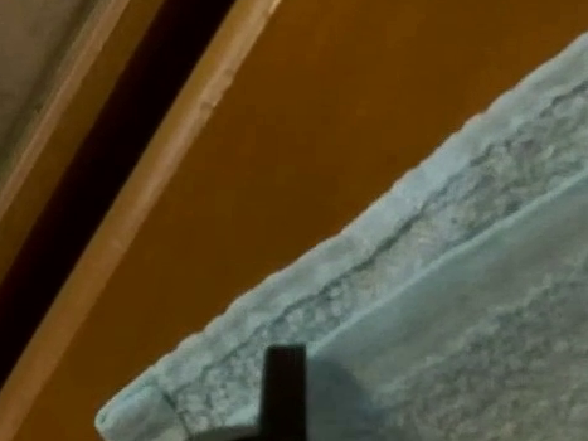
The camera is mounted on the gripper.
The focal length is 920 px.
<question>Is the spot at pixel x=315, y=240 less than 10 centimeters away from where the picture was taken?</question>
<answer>No.</answer>
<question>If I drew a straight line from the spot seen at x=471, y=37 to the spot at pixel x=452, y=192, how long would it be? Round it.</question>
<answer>Measured in 3D, the distance from the spot seen at x=471, y=37 to the spot at pixel x=452, y=192 is 3 centimeters.</answer>
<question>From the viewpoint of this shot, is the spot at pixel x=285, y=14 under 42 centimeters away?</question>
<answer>Yes.</answer>
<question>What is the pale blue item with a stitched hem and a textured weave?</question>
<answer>It appears to be a terry cloth towel.</answer>
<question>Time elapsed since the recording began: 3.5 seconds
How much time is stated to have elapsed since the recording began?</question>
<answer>The stated elapsed time is 3.5 seconds.</answer>
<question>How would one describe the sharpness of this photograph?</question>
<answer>The photograph is somewhat soft and blurry, with little fine detail.</answer>
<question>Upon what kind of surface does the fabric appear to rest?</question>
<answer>The fabric appears to rest on a smooth brown surface that resembles wood.</answer>
